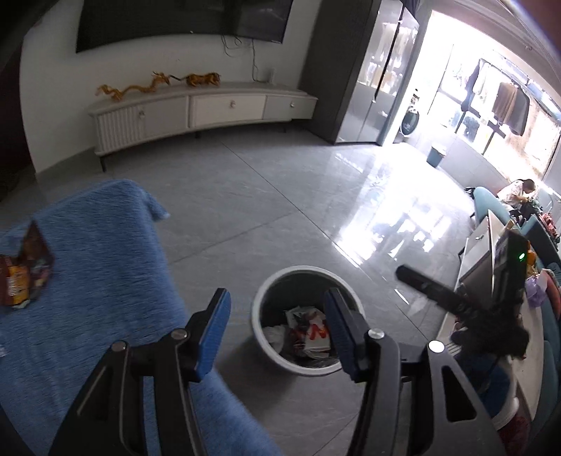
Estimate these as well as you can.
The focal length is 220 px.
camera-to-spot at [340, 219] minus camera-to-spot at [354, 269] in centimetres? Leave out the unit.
21.7
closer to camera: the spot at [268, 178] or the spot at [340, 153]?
spot at [268, 178]
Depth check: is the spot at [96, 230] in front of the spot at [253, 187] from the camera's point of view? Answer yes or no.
yes
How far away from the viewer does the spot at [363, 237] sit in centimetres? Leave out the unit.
102.9
